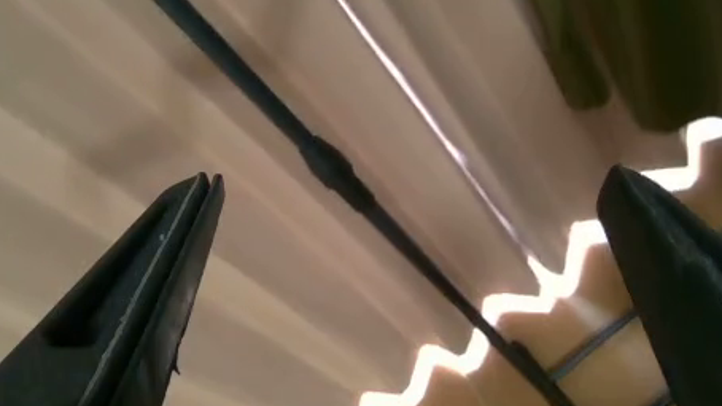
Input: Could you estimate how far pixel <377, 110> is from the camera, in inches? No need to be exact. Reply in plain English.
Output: Maybe 30 inches.
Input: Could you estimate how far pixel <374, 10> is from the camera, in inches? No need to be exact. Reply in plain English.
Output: Maybe 27 inches.
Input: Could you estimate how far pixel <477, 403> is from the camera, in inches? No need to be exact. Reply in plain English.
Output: Maybe 44 inches.
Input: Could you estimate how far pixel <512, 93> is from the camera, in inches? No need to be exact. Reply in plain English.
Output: Maybe 33 inches.
